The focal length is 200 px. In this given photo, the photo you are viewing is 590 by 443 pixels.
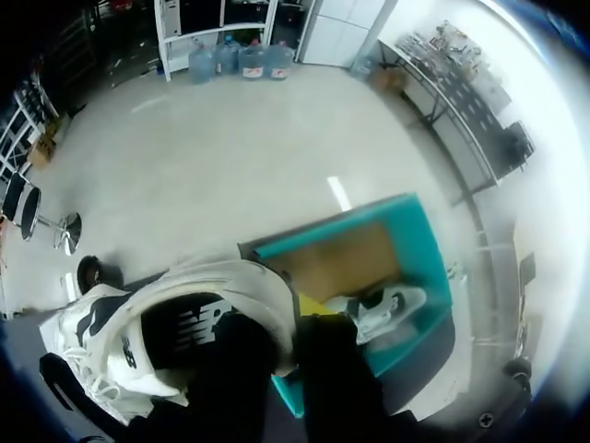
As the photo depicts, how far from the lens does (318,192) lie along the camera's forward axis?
1385mm

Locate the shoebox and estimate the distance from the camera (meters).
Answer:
[417, 254], 0.391 meters

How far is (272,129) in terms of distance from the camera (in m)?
1.475

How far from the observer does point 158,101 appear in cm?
137.5

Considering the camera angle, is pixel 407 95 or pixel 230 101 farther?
pixel 407 95

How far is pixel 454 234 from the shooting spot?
1621 mm

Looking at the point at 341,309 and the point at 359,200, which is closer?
the point at 341,309

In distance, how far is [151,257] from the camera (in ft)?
3.370

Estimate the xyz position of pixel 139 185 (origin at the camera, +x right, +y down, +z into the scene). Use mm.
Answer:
(-1122, -287, 1130)

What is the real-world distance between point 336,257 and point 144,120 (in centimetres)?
203.9

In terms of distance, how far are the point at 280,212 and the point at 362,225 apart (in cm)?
85.1

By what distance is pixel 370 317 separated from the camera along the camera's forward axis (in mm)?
324

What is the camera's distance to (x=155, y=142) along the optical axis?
4.101 ft

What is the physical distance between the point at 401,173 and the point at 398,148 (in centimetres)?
35.1

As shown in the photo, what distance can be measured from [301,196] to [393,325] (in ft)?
3.634

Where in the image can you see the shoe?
(222, 281)

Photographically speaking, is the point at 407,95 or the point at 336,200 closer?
the point at 336,200

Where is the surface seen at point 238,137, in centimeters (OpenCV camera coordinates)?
(-39.9, -68.5, 139.3)

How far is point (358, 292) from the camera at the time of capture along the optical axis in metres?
0.422
